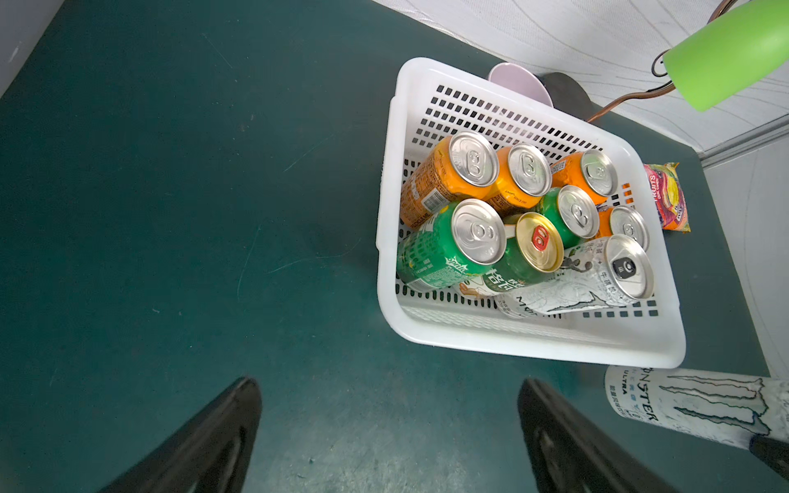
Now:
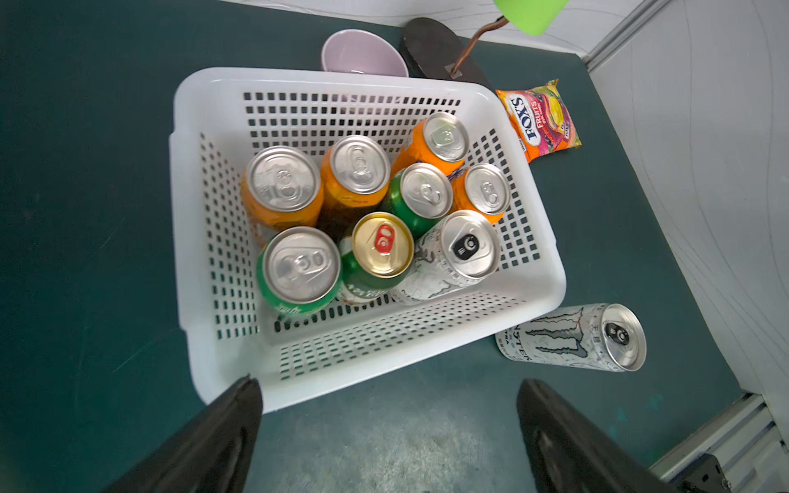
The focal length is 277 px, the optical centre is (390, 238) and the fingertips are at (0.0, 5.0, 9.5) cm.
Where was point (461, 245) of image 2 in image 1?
[620, 264]
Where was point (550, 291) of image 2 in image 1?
[666, 350]
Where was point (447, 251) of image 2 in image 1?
[609, 264]
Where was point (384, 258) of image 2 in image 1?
[538, 253]
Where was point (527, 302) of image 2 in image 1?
[636, 351]
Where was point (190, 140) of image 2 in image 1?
[403, 106]
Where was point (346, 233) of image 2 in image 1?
[507, 222]
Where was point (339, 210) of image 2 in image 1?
[496, 202]
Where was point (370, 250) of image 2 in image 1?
[528, 242]
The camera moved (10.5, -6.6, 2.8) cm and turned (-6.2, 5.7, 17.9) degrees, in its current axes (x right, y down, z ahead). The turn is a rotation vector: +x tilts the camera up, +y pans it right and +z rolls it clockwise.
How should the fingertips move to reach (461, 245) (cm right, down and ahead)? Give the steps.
Match in image 1: (620, 264)
Lens distortion: small
Without the rotation = (620, 264) rotated by (6.2, -5.7, -17.9) degrees = (572, 170)
Parallax in x = 572 - 461 = 111 px
Pixels from centre = 572 - 390 = 182 px
Depth = (focal length * move right - pixels from centre * move ahead) / parallax = (277 * 10.5 - 182 * 2.8) / 111 = (2908.5 - 509.6) / 111 = 2398.9 / 111 = 21.6 cm
Right of the camera = (x - centre x) * depth / focal length = (461 - 390) * 21.6 / 277 = 5.5 cm
Down from the camera = (y - centre y) * depth / focal length = (245 - 238) * 21.6 / 277 = 0.5 cm
From the fingertips = (right, down, depth) - fingertips = (5.5, 0.5, 21.6) - (0.0, 5.0, 9.5) = (5.5, -4.5, 12.1) cm
Between the fingers? no
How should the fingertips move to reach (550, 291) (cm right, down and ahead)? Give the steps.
Match in image 1: (666, 350)
Lens distortion: small
Without the rotation = (666, 350) rotated by (6.2, -5.7, -17.9) degrees = (625, 233)
Parallax in x = 625 - 550 = 75 px
Pixels from centre = 625 - 390 = 235 px
Depth = (focal length * move right - pixels from centre * move ahead) / parallax = (277 * 10.5 - 235 * 2.8) / 75 = (2908.5 - 658) / 75 = 2250.5 / 75 = 30.0 cm
Right of the camera ≈ 17.4 cm
Down from the camera ≈ 5.5 cm
From the fingertips = (right, down, depth) - fingertips = (17.4, 5.5, 30.0) - (0.0, 5.0, 9.5) = (17.4, 0.5, 20.5) cm
Between the fingers? no
